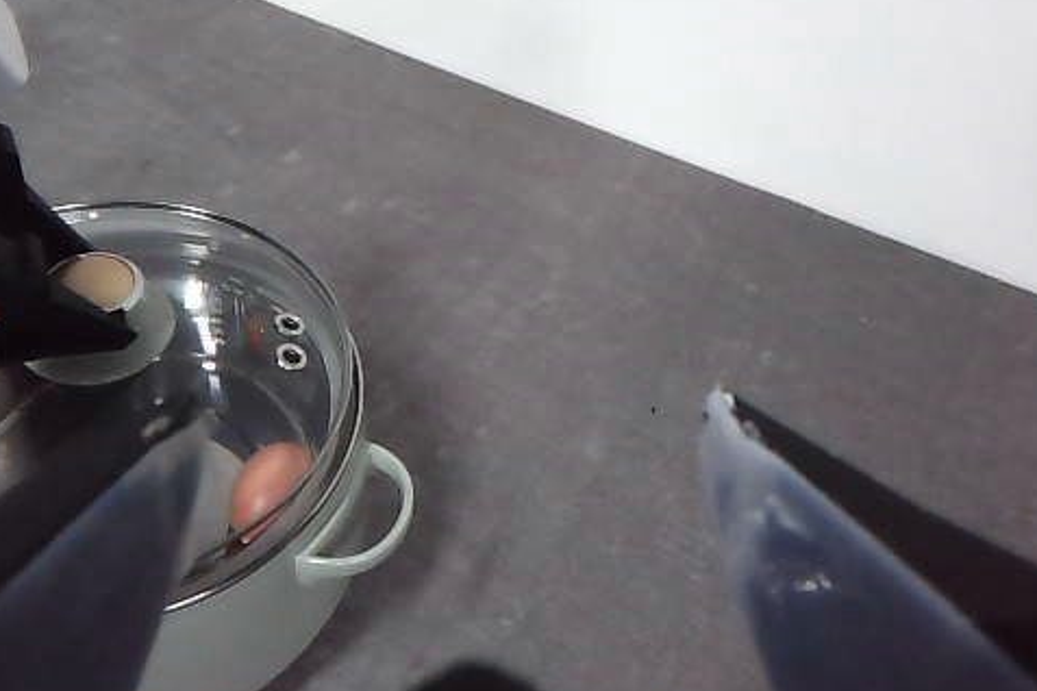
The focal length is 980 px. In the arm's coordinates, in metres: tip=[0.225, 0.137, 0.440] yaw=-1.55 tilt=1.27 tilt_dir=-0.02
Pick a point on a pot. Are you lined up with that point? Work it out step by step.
Pot: at (268, 620)
Spot straight below the gripper: below the image
Gap right in the image ~ -0.039 m
Gap up in the image ~ 0.154 m
Image right, in the arm's axes = (cos(yaw), sin(yaw)) = (cos(-1.55), sin(-1.55)) = (0.021, -1.000)
Image up, in the arm's axes = (-sin(yaw), cos(yaw)) = (1.000, 0.021)
Move = gap right * image right + gap up * image up = -0.039 * (0.021, -1.000) + 0.154 * (1.000, 0.021) = (0.153, 0.042) m
Goal = tip + move = (0.225, 0.137) + (0.153, 0.042) = (0.378, 0.179) m
Distance to move = sqrt(0.153**2 + 0.042**2) = 0.159 m
Lined up (within 0.02 m)? 0.159 >= 0.02, so no
